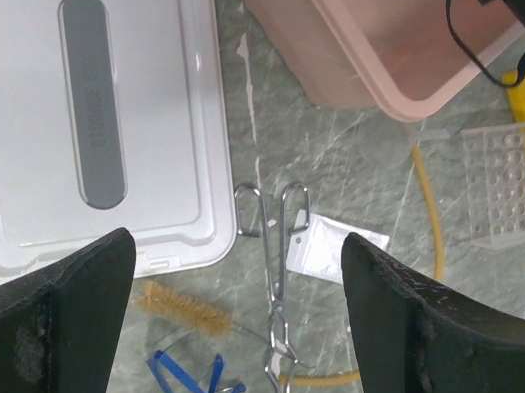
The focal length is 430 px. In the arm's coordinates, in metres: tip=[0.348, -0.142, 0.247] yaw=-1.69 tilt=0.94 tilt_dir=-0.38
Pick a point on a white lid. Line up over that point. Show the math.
White lid: pixel (69, 25)
Going straight down, the gripper lands at: (157, 208)
Offset right in the image ≈ -0.072 m
Offset up in the image ≈ 0.144 m
Image right, in the arm's axes = (cos(yaw), sin(yaw)) = (cos(-1.69), sin(-1.69)) = (-0.119, -0.993)
Image up, in the arm's axes = (-sin(yaw), cos(yaw)) = (0.993, -0.119)
Move = offset right · image right + offset up · image up = -0.072 · (-0.119, -0.993) + 0.144 · (0.993, -0.119) = (0.152, 0.054) m
Target = tip + move = (0.348, -0.142) + (0.152, 0.054) = (0.500, -0.088) m
Distance to move = √(0.152² + 0.054²) = 0.161 m
Lined up before moving (within 0.02 m)? 0.161 ≥ 0.02, so no
